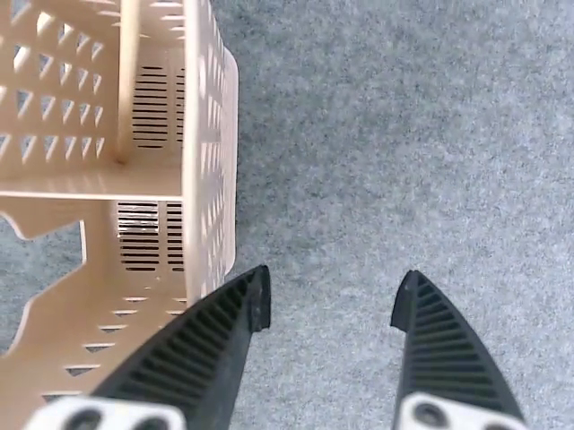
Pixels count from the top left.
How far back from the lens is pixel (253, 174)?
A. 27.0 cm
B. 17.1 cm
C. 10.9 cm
A
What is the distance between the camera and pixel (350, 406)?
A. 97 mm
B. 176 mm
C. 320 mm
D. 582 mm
C
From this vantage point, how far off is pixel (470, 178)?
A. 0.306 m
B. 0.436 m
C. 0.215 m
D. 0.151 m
A
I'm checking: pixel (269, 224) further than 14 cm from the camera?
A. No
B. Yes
B
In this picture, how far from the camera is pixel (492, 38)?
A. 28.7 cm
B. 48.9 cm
A
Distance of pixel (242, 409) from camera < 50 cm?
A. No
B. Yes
B
